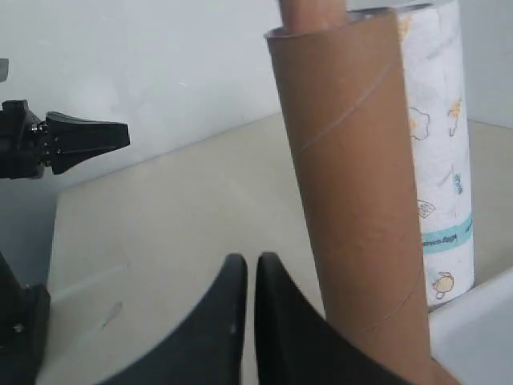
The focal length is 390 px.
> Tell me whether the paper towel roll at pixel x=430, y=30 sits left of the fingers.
no
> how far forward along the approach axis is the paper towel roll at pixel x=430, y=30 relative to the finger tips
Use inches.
7.2 in in the pointing direction.
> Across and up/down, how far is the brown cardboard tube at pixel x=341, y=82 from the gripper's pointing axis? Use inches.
Move 1.2 in right and 2.1 in up.
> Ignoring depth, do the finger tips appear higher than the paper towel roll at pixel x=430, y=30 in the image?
No.
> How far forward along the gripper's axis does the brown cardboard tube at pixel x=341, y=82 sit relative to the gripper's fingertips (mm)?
39 mm forward.
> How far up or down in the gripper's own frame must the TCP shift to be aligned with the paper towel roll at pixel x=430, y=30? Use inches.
Go 2.8 in up.
